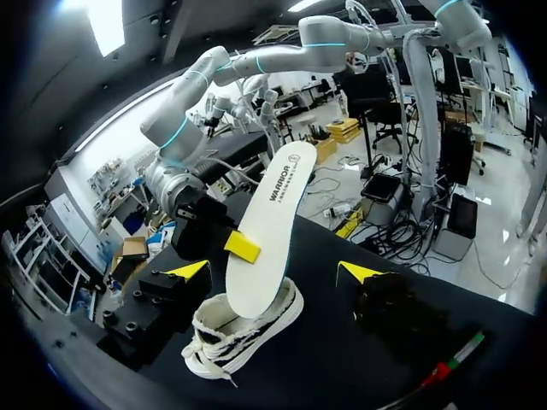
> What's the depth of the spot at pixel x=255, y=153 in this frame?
139.0cm
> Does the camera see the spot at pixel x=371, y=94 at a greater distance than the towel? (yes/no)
not in view
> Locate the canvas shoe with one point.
x=242, y=340
